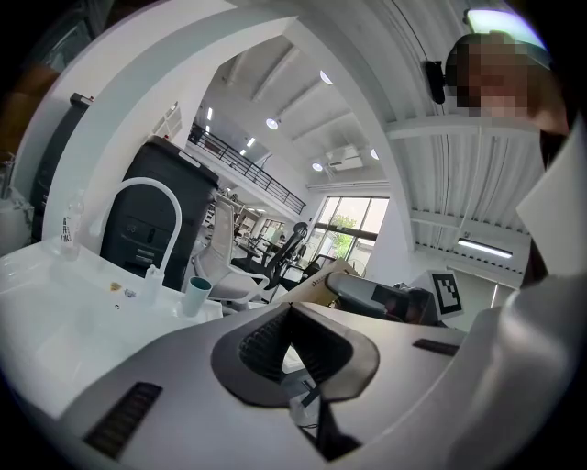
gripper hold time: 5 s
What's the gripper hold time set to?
The gripper hold time is 5 s.
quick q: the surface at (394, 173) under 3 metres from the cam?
Yes
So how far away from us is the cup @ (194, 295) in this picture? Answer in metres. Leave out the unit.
0.36
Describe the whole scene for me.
A fisheye view from a gripper looks across a white tabletop into a bright, high-ceilinged workspace. On the table are a bottle with a long curved white tube, a small cup and a few tiny pieces, with a big black case and office chairs behind. A person with a blurred face is at the upper right, and there's a railed upper level and large windows in the background.
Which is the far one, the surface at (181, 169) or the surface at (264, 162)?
surface at (264, 162)
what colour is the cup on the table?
Grey-green
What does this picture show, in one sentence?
A wide-angle gripper view of a white table with a few small items on it, in an open office or workshop with chairs, a black case and a person at the right.
